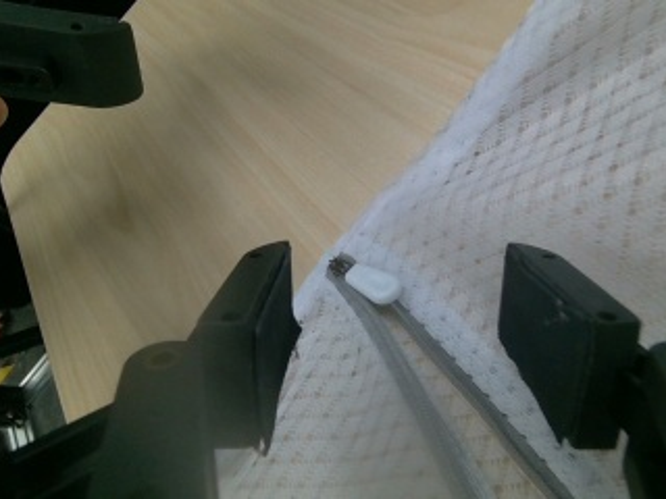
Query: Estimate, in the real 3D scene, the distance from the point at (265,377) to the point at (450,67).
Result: Looks like 13.6 centimeters.
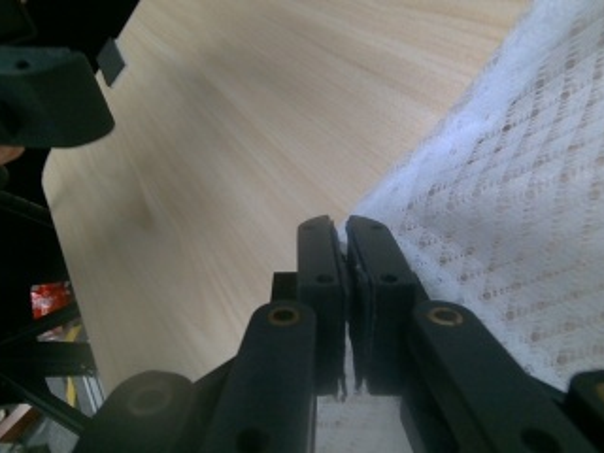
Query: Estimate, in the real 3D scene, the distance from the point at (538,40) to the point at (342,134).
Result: Looks like 6.7 centimeters.
